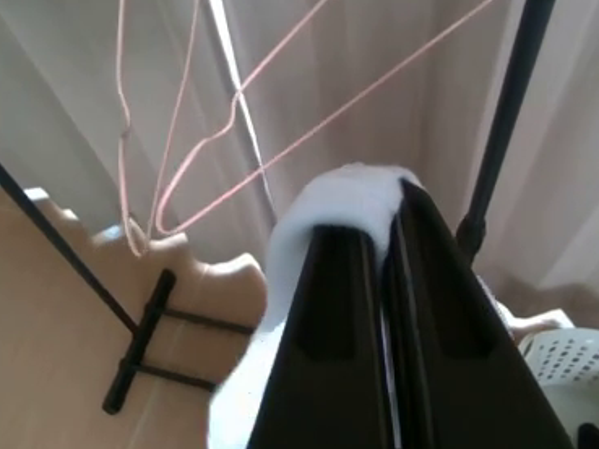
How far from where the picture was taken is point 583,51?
71.0 centimetres

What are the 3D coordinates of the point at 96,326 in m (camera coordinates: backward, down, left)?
(-1.512, 0.283, 0.558)

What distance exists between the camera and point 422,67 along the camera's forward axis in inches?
31.10

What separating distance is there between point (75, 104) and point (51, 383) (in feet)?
2.553

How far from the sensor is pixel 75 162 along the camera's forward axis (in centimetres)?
132.5

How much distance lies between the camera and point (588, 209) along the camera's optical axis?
91.3 cm

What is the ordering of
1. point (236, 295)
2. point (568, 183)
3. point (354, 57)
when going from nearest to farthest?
point (354, 57) → point (568, 183) → point (236, 295)

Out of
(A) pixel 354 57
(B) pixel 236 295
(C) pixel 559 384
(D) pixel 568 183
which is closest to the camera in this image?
(A) pixel 354 57

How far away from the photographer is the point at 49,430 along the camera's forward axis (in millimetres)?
1374

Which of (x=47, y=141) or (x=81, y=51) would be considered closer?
(x=81, y=51)

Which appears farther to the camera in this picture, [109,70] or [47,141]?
[47,141]

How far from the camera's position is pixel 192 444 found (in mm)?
1312

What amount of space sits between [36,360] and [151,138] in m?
0.790

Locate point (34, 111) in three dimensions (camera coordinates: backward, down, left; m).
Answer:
(-1.169, -0.244, 0.563)

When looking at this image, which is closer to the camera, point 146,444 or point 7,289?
point 146,444

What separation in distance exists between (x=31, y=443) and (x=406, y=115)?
1.213 metres

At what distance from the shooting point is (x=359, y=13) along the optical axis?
0.699 meters

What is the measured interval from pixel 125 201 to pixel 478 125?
95.4cm

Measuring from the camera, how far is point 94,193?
146.5 centimetres

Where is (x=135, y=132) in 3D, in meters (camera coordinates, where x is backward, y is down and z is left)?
(-1.063, -0.183, 0.319)

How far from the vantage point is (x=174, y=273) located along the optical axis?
1574 mm

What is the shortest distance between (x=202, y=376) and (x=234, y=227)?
396mm

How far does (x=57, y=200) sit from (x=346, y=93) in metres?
1.126
